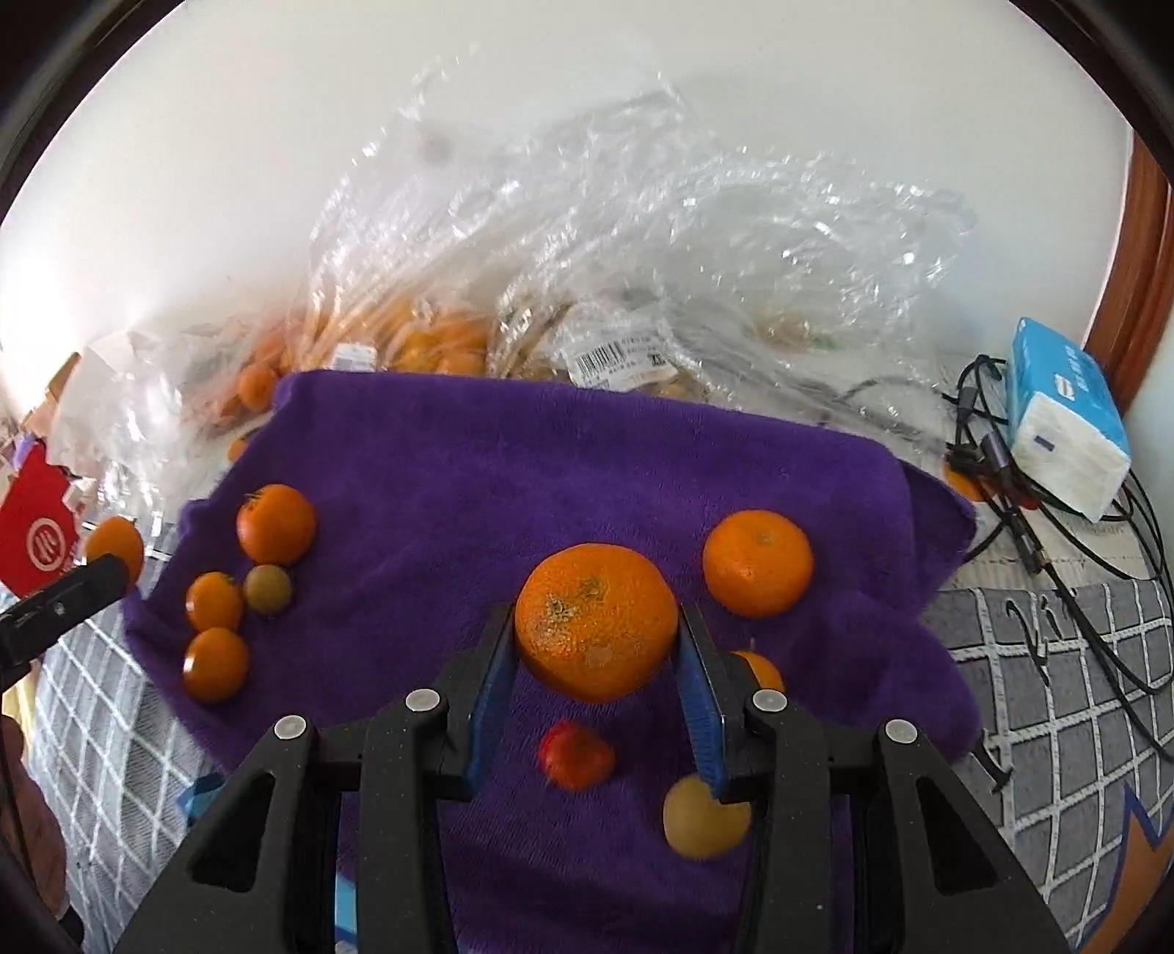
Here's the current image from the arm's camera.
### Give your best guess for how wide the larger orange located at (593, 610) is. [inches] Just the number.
1.6

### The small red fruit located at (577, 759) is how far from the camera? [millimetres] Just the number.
118

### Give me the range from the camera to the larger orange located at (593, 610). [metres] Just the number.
0.102

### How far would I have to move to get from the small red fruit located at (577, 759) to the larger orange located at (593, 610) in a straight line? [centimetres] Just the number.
5.3

